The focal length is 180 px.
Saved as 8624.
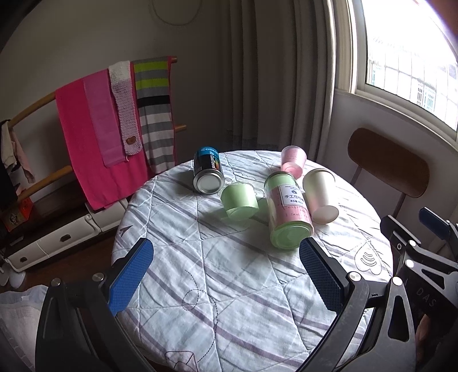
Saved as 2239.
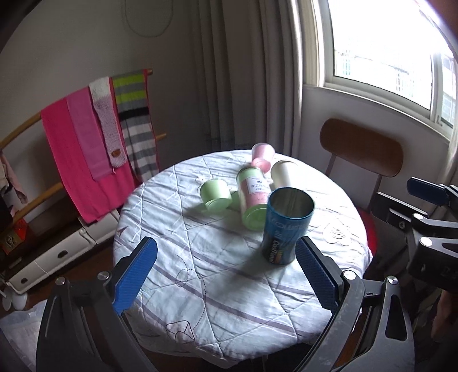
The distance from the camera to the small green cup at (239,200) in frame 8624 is 11.1 in.
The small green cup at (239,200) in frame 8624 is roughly 2.3 in across.
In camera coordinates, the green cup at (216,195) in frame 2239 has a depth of 13.4 in.
